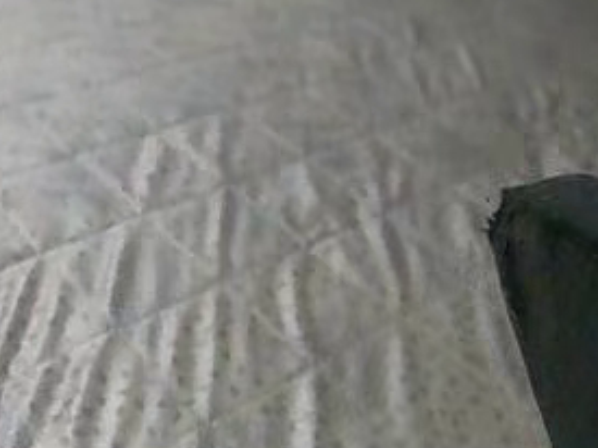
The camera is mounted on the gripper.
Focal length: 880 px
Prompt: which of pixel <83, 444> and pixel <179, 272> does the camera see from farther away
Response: Measured from the camera, the farther of pixel <83, 444> and pixel <179, 272> is pixel <179, 272>.

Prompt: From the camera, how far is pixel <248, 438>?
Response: The distance between the lens and pixel <248, 438> is 57.3 cm.

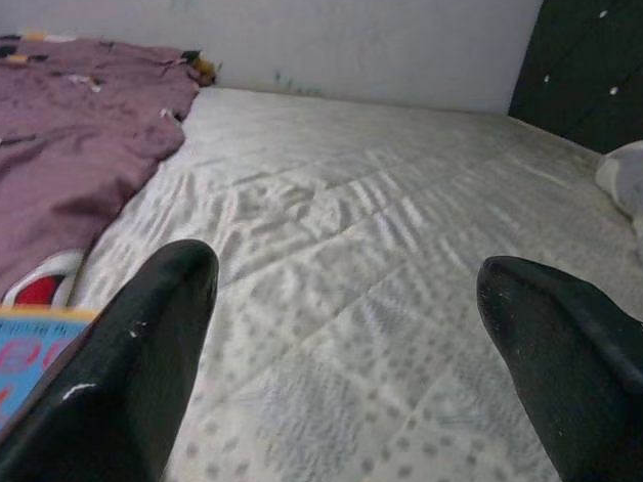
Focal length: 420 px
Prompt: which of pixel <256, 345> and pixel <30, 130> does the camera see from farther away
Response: Measured from the camera, the farther of pixel <256, 345> and pixel <30, 130> is pixel <30, 130>.

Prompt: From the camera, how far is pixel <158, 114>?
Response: The distance between the lens and pixel <158, 114> is 82.1 cm.

